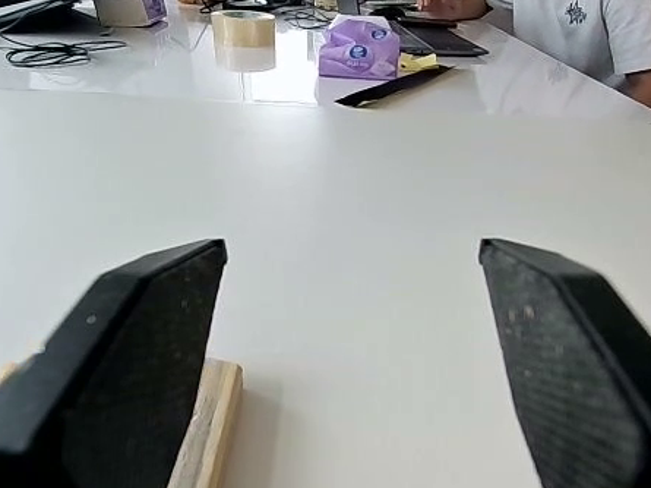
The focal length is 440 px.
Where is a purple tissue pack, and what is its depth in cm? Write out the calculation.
Location: (359, 49)
Opposite edges: (324, 45), (400, 50)
Span in pixels = √((400 - 324)² + (50 - 45)²) = 76 px
Actual span ≈ 10.5 cm
Distance from the camera = focal length · actual span / span in pixels = 440 · 10.5 / 76 = 60.8 cm
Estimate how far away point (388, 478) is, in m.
0.161
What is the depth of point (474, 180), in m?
0.359
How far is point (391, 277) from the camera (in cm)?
25.3
